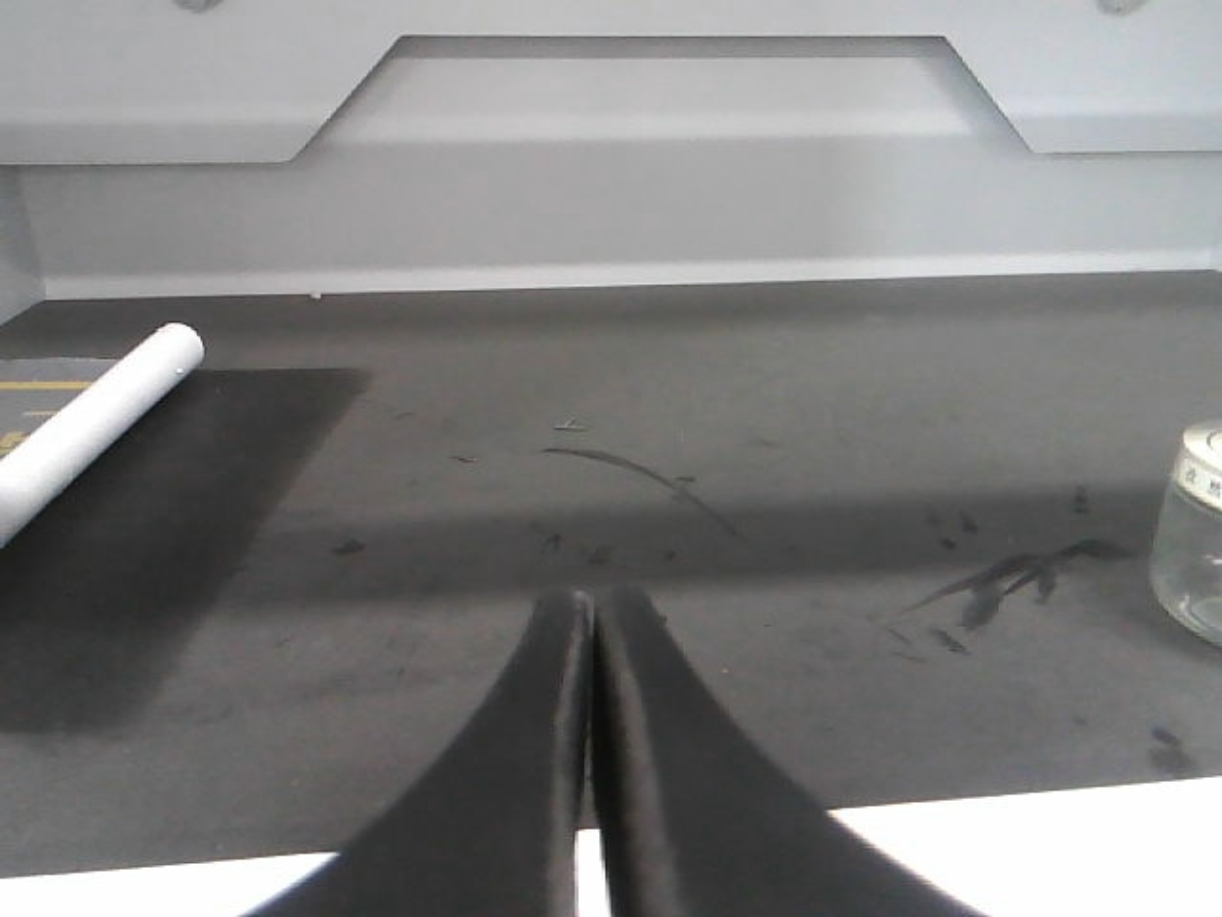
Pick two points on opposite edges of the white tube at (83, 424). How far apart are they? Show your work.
Real size ≈ 3.3 cm
Endpoints: (66, 405), (106, 448)
Apparent size = √((106 − 66)² + (448 − 405)²) = 59 px
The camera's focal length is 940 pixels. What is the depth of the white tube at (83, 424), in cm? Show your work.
Distance from the camera = focal length × real size ÷ apparent size = 940 × 3.3 ÷ 59 = 52.6 cm
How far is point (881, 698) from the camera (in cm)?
37.6
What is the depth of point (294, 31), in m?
0.856
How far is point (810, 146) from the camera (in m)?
0.958
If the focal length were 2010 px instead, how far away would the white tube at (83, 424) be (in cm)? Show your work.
Distance from the camera = focal length × real size ÷ apparent size = 2010 × 3.3 ÷ 59 = 112.4 cm
